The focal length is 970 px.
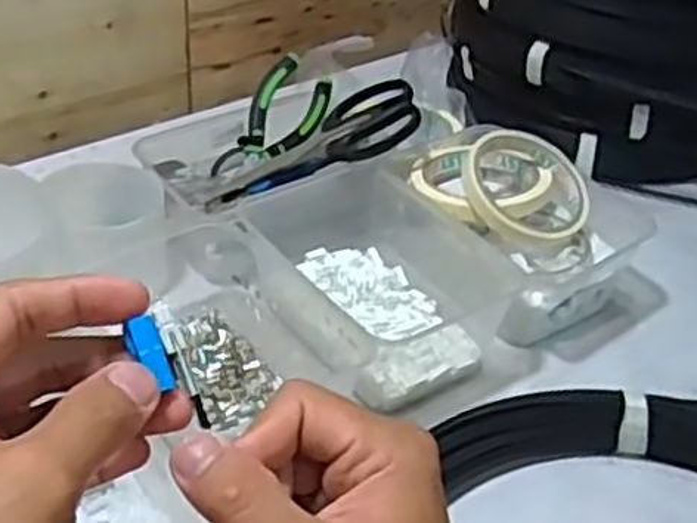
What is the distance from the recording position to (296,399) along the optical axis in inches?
12.85

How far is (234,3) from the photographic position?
3.327 ft

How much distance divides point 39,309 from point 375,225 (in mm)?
442

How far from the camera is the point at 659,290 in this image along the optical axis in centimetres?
70.1

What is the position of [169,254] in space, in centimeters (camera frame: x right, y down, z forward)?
(-12.9, -0.5, 69.3)

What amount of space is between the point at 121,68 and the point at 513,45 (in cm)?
40.3

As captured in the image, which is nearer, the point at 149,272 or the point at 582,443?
the point at 582,443

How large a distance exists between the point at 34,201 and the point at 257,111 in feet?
0.660

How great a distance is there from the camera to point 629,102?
77.4cm

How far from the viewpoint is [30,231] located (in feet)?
1.924

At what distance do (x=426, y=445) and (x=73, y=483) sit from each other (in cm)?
12.3

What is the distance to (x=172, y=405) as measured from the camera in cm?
31.6

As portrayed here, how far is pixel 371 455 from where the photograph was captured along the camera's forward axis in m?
0.324

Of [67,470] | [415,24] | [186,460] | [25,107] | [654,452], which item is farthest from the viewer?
[415,24]

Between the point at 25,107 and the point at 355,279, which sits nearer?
the point at 355,279

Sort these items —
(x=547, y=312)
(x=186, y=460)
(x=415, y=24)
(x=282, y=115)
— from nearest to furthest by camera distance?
1. (x=186, y=460)
2. (x=547, y=312)
3. (x=282, y=115)
4. (x=415, y=24)

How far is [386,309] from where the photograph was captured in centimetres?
64.8

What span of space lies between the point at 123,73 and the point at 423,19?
1.304ft

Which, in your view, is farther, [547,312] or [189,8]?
[189,8]

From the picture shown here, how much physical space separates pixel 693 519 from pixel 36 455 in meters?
0.403

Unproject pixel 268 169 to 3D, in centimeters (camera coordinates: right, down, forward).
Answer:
(-6.0, -6.9, 72.0)

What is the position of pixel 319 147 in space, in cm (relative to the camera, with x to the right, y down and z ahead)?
(-2.1, -8.3, 69.8)

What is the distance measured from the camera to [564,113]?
80.0 centimetres
